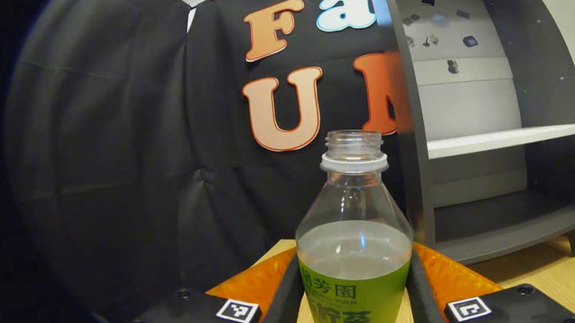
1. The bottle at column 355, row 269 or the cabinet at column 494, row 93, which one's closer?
bottle
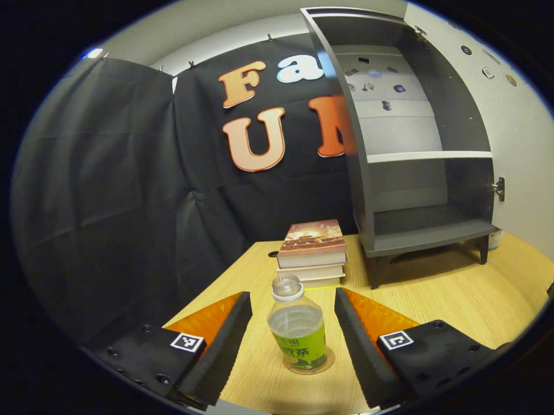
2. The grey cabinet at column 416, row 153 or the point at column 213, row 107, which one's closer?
grey cabinet at column 416, row 153
